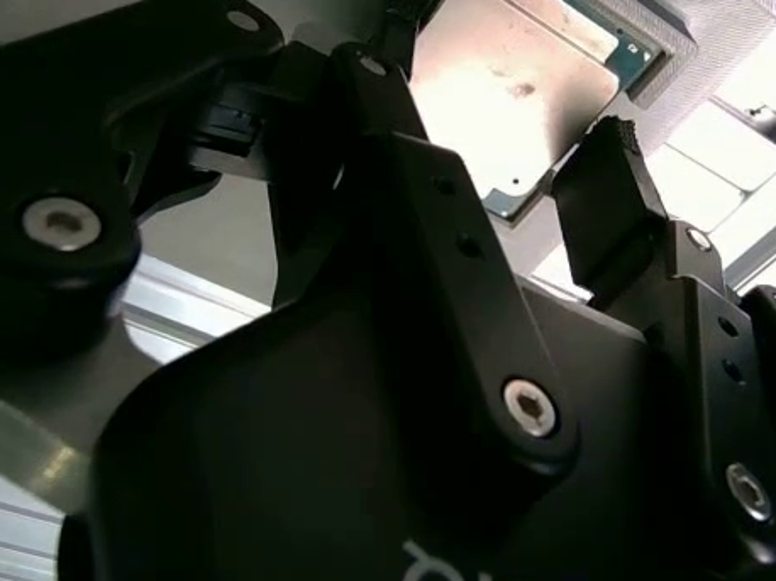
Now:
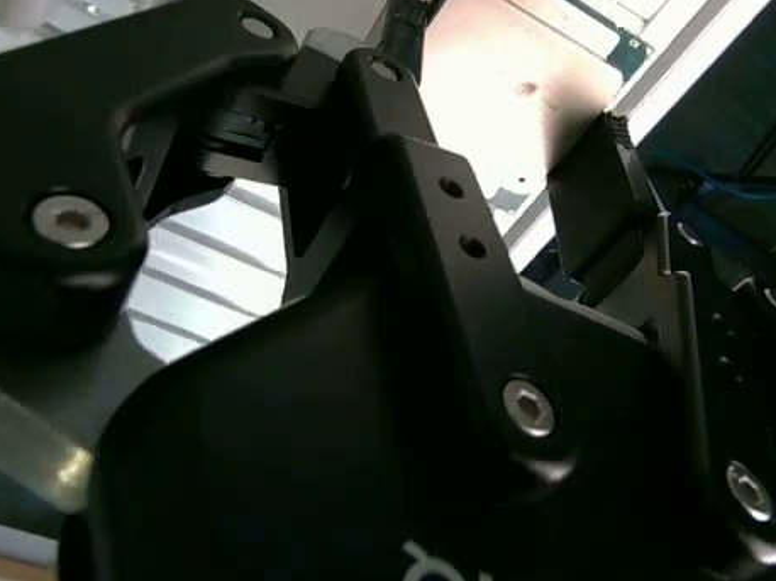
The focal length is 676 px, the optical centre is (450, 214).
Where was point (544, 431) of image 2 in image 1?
on the gripper
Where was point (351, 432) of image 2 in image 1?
on the gripper
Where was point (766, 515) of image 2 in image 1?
on the gripper
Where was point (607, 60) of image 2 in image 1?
moved
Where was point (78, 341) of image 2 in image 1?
on the gripper
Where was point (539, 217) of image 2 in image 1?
hidden
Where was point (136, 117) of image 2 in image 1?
on the gripper
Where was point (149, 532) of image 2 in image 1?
on the gripper
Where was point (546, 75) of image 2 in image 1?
moved
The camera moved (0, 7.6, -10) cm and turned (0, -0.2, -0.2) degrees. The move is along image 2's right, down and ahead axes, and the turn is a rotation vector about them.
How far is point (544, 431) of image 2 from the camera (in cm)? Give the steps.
In image 1: it moves with the camera, so can't triangulate
Depth by eye ≈ 6.7 cm
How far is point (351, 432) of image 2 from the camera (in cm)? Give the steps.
In image 1: it moves with the camera, so can't triangulate
Depth by eye ≈ 6.6 cm
